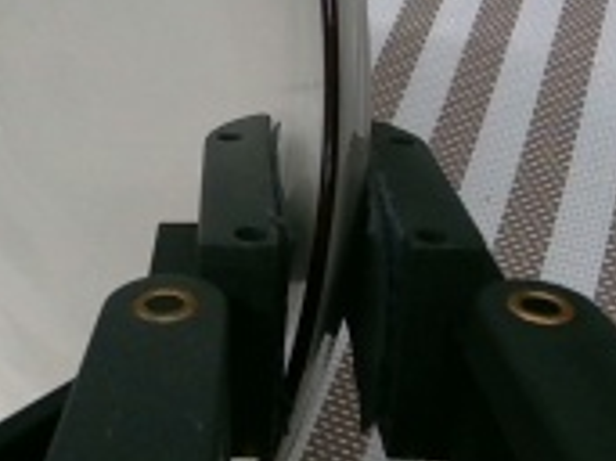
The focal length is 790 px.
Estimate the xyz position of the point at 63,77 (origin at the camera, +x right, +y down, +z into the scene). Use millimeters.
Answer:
(-51, -32, 155)

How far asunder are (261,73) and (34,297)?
0.08 m

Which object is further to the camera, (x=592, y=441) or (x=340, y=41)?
(x=340, y=41)

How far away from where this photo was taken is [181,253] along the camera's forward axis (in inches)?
3.33

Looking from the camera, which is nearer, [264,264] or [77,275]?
[264,264]

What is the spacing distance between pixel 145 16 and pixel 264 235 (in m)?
0.07

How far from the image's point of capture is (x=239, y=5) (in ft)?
0.36

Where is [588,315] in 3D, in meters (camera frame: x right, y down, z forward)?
(0.024, 0.007, 0.071)

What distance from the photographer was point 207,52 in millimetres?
118

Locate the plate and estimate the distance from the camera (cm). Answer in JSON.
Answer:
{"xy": [55, 48], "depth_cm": 15.6}

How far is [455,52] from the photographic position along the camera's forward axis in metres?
0.22

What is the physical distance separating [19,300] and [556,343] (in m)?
0.13

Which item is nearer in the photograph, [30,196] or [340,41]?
[340,41]

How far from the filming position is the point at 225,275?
0.250 ft

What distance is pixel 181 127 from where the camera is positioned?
0.13 metres

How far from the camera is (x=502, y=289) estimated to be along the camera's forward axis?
0.243 feet

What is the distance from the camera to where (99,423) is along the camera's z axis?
0.06 meters
